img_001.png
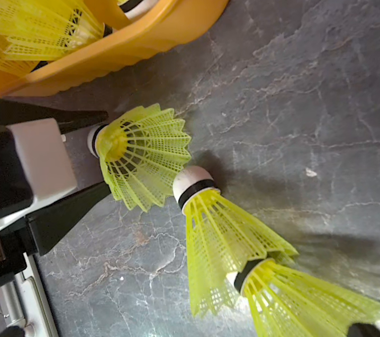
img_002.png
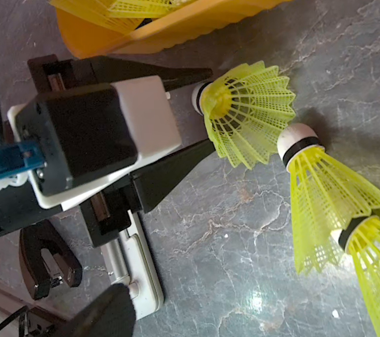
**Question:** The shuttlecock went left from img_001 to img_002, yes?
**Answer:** no

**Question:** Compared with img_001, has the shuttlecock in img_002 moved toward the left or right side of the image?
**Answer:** right

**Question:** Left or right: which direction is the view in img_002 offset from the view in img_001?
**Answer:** left

